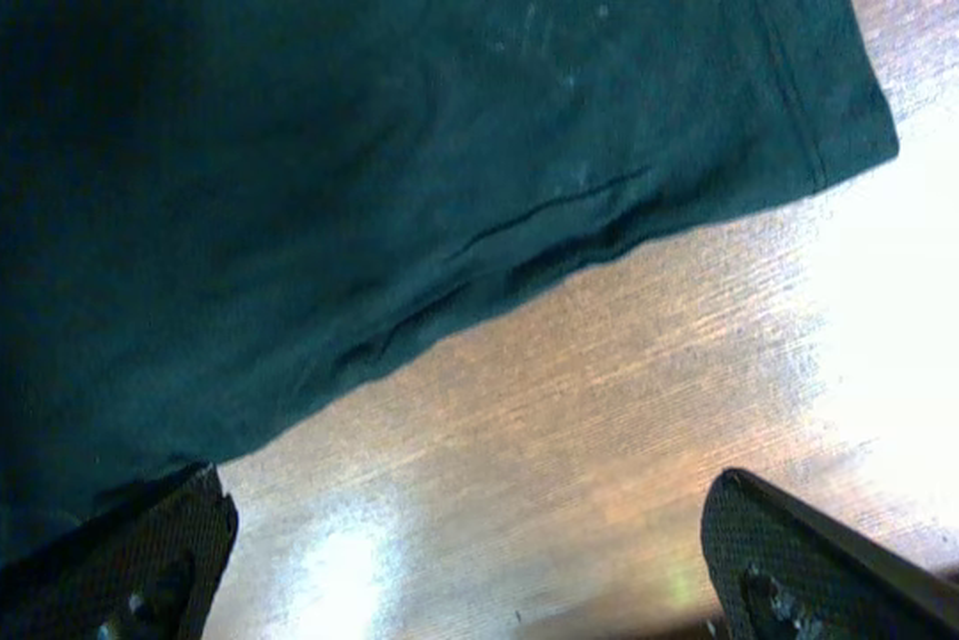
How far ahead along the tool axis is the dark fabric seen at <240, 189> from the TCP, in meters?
0.156
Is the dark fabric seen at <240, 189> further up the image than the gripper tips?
yes
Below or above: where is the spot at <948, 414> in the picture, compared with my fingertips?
above
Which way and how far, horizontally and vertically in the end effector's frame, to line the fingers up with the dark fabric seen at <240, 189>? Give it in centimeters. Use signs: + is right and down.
(-9.0, -2.3)
